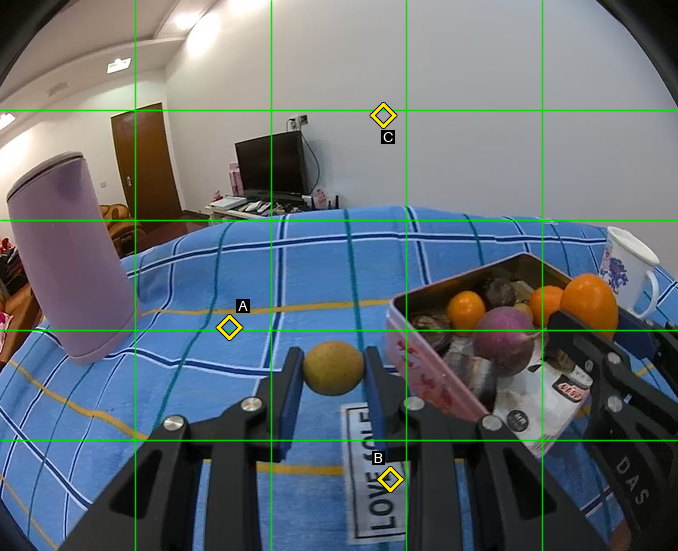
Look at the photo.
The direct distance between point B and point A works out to 19.8 centimeters.
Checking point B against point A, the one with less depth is point B.
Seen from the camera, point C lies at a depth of 122.2 centimeters.
